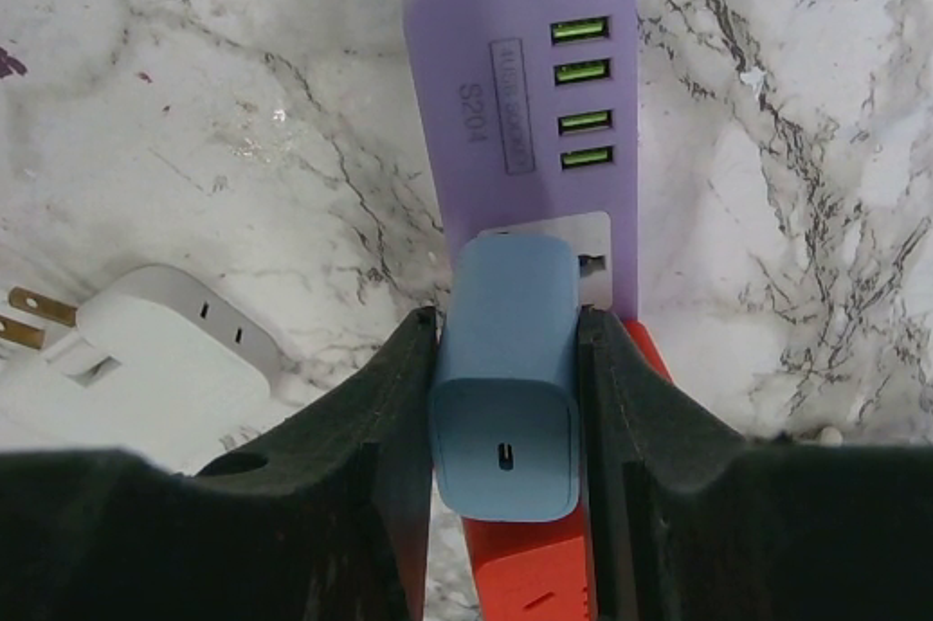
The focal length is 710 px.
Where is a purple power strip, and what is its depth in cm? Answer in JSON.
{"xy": [517, 15], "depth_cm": 14.5}
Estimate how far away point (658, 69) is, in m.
0.191
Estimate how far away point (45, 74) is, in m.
0.164
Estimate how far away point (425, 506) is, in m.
0.097
